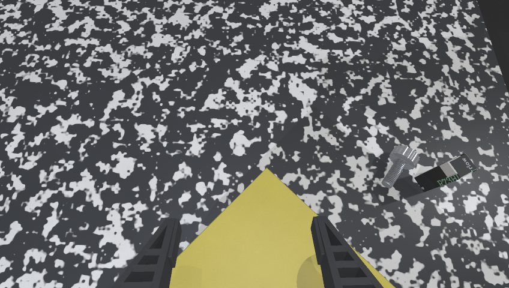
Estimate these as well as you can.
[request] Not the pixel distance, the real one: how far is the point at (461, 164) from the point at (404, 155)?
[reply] 1.7 inches
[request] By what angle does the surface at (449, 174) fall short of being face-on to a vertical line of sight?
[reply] 90 deg
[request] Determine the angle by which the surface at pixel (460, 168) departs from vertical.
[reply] 90 deg
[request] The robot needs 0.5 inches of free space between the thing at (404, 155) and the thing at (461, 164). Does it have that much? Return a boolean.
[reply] False
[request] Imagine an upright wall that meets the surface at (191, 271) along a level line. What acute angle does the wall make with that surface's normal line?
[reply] 0 deg
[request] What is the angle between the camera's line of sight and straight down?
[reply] 21 deg
